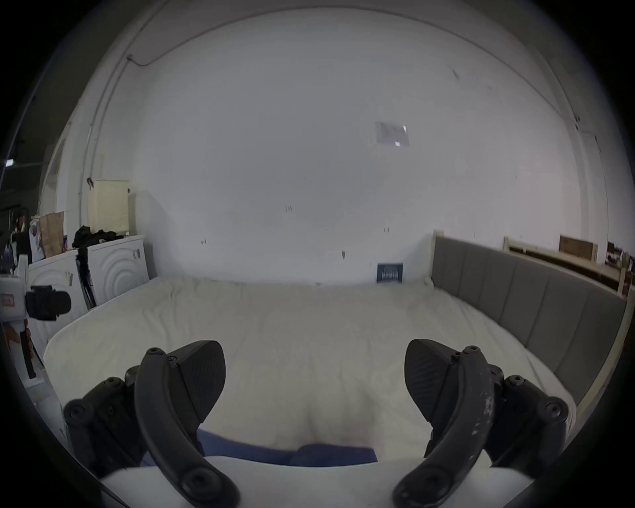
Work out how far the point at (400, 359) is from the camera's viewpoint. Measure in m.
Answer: The point at (400, 359) sits about 0.459 metres away.
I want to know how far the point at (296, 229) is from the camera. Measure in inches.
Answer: That's 44.8 inches.
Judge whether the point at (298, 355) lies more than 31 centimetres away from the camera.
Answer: yes
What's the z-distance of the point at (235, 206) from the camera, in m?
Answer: Around 1.127 metres.
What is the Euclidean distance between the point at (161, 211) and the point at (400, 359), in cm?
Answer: 179.7 centimetres
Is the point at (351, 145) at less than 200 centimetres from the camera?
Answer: yes
